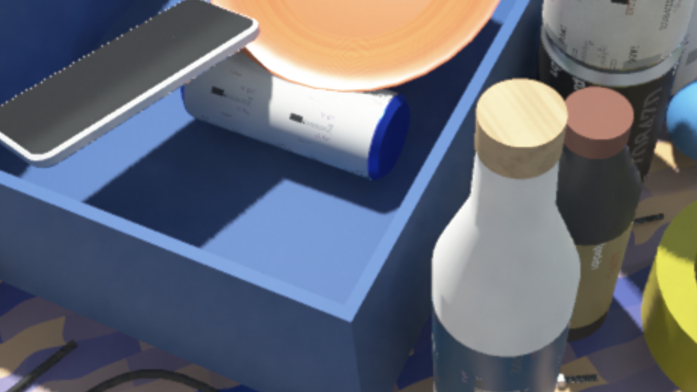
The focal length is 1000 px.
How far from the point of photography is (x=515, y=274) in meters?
0.37

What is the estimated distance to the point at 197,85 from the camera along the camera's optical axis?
0.60 metres

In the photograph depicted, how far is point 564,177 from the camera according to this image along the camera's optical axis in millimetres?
440

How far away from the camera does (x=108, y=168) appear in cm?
62.6

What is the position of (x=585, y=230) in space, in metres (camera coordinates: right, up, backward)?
(0.108, -0.016, -0.450)

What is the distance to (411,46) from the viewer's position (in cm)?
58.8

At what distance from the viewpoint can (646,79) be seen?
1.641ft

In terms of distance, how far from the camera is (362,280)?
1.395 ft

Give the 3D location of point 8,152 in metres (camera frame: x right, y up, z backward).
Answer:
(-0.215, 0.028, -0.640)

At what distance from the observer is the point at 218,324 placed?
483 mm

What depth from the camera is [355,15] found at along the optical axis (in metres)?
0.61
